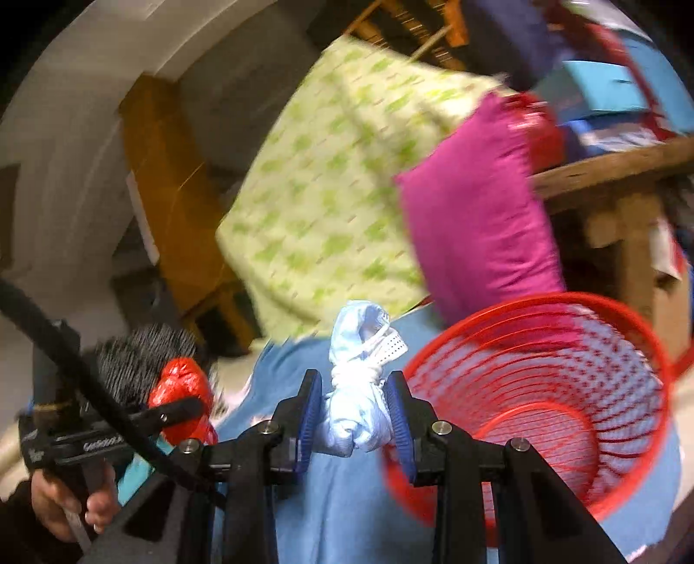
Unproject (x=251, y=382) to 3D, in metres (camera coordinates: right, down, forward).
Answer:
(-0.358, 0.274, 0.881)

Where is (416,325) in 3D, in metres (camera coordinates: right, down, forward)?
(0.182, 0.054, 0.729)

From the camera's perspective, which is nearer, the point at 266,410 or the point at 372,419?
the point at 372,419

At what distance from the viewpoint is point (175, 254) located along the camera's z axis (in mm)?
1213

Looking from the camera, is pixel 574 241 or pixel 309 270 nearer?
pixel 574 241

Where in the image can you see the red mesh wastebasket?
(564,390)

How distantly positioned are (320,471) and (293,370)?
20.49 inches

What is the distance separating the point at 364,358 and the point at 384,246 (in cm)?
100.4

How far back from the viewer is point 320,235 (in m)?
1.18

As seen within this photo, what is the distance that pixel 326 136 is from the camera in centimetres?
105.9

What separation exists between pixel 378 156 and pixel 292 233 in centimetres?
57.4

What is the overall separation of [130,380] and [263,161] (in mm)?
1186

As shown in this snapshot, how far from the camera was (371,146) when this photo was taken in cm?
82.6

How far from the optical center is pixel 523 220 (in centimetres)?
26.5

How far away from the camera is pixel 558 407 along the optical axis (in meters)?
0.23

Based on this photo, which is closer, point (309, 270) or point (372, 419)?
point (372, 419)

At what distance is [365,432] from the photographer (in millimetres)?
104

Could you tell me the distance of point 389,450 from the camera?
169 millimetres
